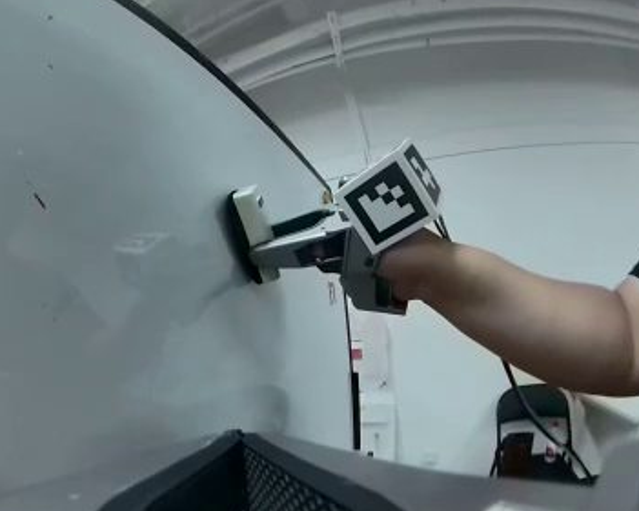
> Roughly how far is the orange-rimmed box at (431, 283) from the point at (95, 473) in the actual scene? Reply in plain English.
I don't see the orange-rimmed box anywhere in the frame.
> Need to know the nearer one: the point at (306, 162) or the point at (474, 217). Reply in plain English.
the point at (306, 162)
